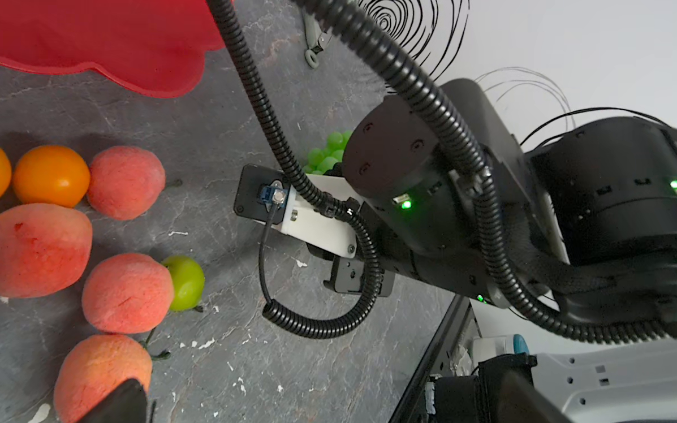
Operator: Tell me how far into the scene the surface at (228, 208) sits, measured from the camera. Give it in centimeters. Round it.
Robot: I'd estimate 31 cm.
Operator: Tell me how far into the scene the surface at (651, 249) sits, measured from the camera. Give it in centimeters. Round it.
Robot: I'd estimate 16 cm.
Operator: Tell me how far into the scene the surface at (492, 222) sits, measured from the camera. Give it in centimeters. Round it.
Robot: I'd estimate 16 cm.
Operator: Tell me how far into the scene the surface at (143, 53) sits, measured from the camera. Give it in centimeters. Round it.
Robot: I'd estimate 25 cm.
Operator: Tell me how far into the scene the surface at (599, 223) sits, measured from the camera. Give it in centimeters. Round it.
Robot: I'd estimate 17 cm.
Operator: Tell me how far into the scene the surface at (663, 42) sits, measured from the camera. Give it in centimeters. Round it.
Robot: I'd estimate 57 cm.
